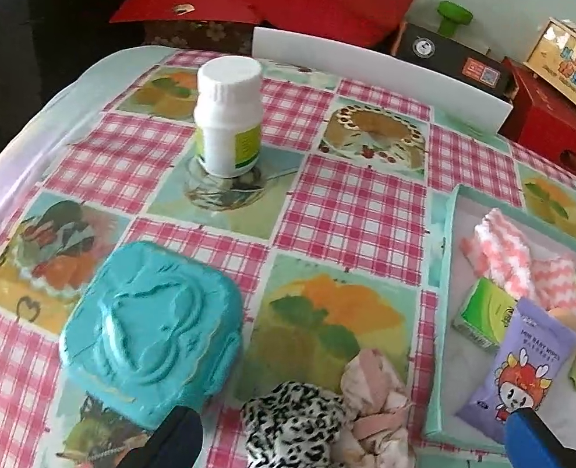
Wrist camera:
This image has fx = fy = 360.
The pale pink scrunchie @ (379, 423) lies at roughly 180 millimeters from the camera.
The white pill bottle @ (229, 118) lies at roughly 269 millimeters from the camera.
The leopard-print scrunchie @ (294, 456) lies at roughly 152 millimeters from the camera.
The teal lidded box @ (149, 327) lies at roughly 145 millimeters from the camera.
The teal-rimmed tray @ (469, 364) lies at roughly 226 millimeters from the camera.
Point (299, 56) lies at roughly 503 millimeters from the camera.
